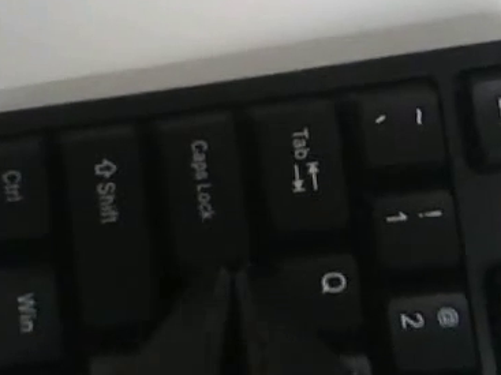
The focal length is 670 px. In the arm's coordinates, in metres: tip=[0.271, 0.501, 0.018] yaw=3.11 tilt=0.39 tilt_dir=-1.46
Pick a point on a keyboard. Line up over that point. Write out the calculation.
Keyboard: pixel (430, 197)
Where the gripper would land: (235, 323)
Gap right in the image ≈ 0.036 m
Gap up in the image ≈ 0.028 m
Image right, in the arm's axes = (cos(yaw), sin(yaw)) = (cos(3.11), sin(3.11)) = (-1.000, 0.032)
Image up, in the arm's axes = (-sin(yaw), cos(yaw)) = (-0.032, -1.000)
Move = gap right × image right + gap up × image up = 0.036 × (-1.000, 0.032) + 0.028 × (-0.032, -1.000) = (-0.037, -0.027) m
Target = tip + move = (0.271, 0.501) + (-0.037, -0.027) = (0.234, 0.474) m
Length of the move = √((-0.037)² + (-0.027)²) = 0.046 m
Already lined up (within 0.02 m)? 0.046 ≥ 0.02, so no
